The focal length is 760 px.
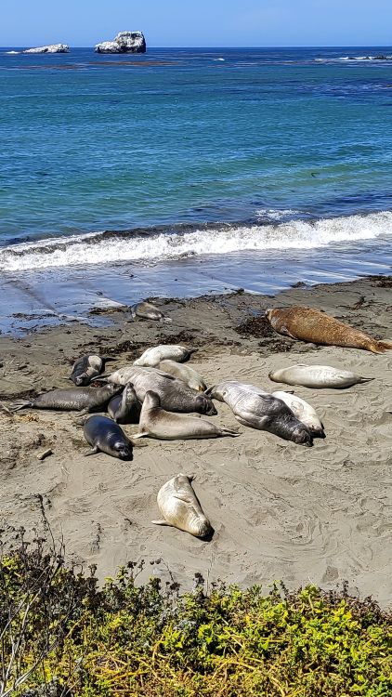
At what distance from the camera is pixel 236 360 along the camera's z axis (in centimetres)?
1017

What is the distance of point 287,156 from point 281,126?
8742 mm

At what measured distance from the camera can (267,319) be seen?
1162 cm

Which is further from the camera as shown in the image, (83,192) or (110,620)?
(83,192)

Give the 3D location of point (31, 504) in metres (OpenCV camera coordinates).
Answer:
(-1.47, 1.39, 6.75)

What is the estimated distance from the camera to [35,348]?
1056cm

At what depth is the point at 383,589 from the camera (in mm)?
5746

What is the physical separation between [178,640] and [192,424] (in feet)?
10.1

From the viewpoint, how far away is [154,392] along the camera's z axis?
8469mm

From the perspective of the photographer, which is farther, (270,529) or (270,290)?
(270,290)

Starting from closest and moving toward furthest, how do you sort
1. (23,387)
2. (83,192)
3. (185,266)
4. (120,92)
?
(23,387)
(185,266)
(83,192)
(120,92)

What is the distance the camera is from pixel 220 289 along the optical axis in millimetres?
13547

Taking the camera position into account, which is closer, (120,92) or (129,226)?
(129,226)

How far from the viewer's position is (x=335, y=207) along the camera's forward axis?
2088cm

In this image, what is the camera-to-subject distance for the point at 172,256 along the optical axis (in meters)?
16.0

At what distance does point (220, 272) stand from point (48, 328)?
4.50 meters

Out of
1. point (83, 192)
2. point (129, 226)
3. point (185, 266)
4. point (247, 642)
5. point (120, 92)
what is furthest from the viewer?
point (120, 92)

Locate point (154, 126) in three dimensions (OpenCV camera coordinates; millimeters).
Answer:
(-1941, -10401, 35531)

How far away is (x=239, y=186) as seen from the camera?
23.1 metres

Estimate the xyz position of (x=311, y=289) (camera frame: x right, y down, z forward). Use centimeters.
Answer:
(206, -105, 1348)

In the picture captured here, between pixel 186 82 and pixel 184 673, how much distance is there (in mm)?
65052

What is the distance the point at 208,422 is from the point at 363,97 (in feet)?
165

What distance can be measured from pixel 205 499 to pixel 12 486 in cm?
181
